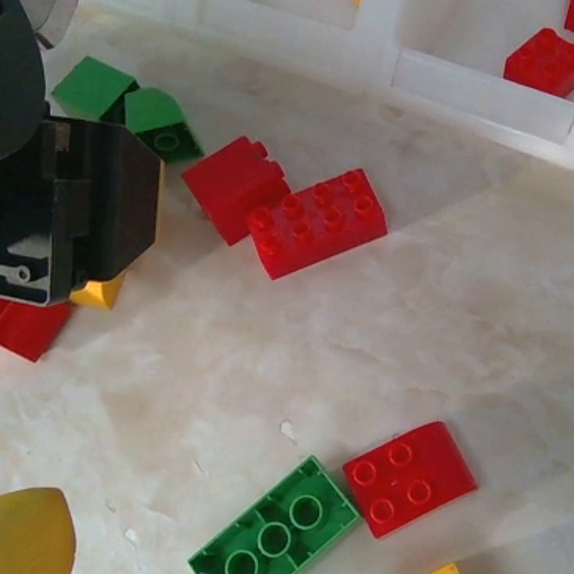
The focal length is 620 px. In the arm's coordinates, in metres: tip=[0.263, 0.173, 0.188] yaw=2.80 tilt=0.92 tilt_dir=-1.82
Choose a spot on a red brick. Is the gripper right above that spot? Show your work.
Red brick: pixel (411, 477)
Going straight down, the gripper lands at: (418, 563)
Offset right in the image: about -0.002 m
Offset up in the image: about 0.031 m
Image right, in the arm's axes = (cos(yaw), sin(yaw)) = (cos(2.80), sin(2.80)) = (-0.942, 0.335)
Image up, in the arm's axes = (-sin(yaw), cos(yaw)) = (-0.335, -0.942)
Move = offset right * image right + offset up * image up = -0.002 * (-0.942, 0.335) + 0.031 * (-0.335, -0.942) = (-0.009, -0.030) m
Target = tip + move = (0.263, 0.173) + (-0.009, -0.030) = (0.254, 0.143) m
Distance to move = sqrt((-0.009)^2 + (-0.030)^2) = 0.031 m
Lined up (within 0.02 m)? 0.031 >= 0.02, so no
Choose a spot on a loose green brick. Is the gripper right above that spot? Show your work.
Loose green brick: pixel (274, 538)
Going straight down, the gripper lands at: (418, 563)
Offset right in the image: about -0.056 m
Offset up in the image: about 0.010 m
Image right, in the arm's axes = (cos(yaw), sin(yaw)) = (cos(2.80), sin(2.80)) = (-0.942, 0.335)
Image up, in the arm's axes = (-sin(yaw), cos(yaw)) = (-0.335, -0.942)
Move = offset right * image right + offset up * image up = -0.056 * (-0.942, 0.335) + 0.010 * (-0.335, -0.942) = (0.049, -0.028) m
Target = tip + move = (0.263, 0.173) + (0.049, -0.028) = (0.312, 0.145) m
Distance to move = sqrt(0.049^2 + (-0.028)^2) = 0.056 m
Lined up (within 0.02 m)? 0.056 >= 0.02, so no
